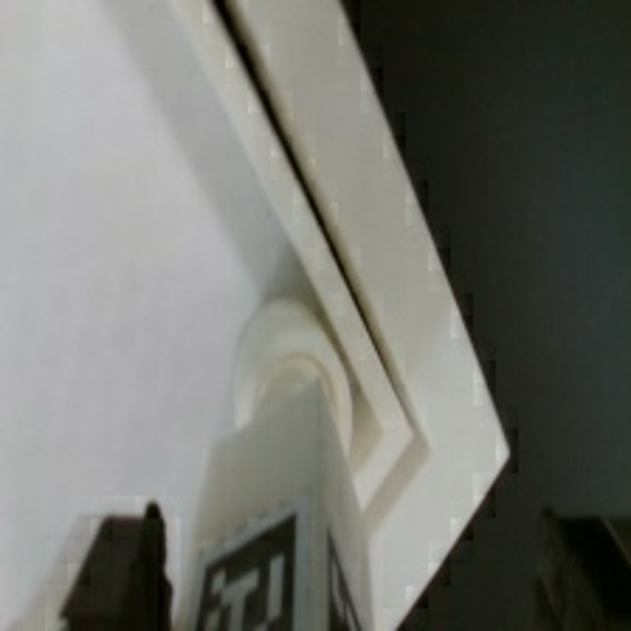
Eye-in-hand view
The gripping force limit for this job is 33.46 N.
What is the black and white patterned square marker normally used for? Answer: Helping cameras track an object's position.
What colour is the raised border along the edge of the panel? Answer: White or off-white.
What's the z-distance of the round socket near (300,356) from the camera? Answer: Approx. 12.5 centimeters
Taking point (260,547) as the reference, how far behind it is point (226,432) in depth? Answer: Approx. 6.1 centimeters
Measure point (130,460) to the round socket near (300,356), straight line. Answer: Approx. 5.9 centimeters
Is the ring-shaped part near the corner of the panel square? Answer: No, it is round.
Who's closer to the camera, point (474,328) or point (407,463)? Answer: Point (407,463)
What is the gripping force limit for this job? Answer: The gripping force limit is 33.46 N.
